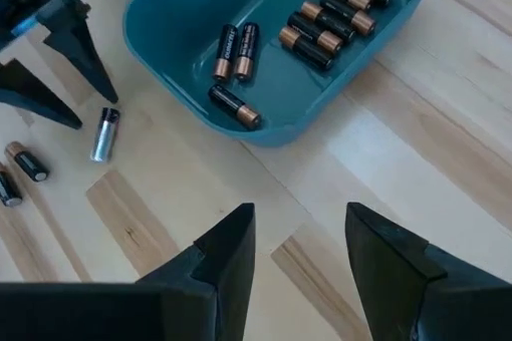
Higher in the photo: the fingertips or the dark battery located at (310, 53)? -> the dark battery located at (310, 53)
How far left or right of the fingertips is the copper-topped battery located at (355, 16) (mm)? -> right: 58
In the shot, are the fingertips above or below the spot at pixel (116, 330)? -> above
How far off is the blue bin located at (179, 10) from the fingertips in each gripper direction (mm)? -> left: 78, up: 79, forward: 176
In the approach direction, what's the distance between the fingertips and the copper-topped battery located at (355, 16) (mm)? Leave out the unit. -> 180
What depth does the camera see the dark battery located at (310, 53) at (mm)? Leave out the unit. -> 256
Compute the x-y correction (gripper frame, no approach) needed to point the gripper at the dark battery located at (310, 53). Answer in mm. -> right: 23, up: 48
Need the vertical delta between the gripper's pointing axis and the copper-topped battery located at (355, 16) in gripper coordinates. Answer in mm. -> up: 75
